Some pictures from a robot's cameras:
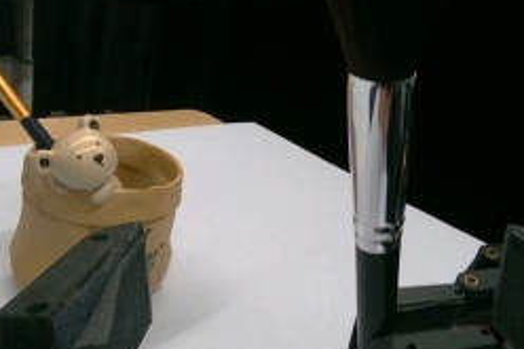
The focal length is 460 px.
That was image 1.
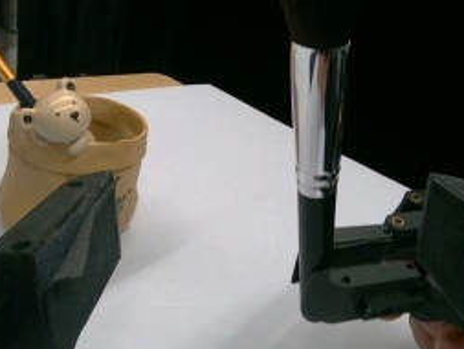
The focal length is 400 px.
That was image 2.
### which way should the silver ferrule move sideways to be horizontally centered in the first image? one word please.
left

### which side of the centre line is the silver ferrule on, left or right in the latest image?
right

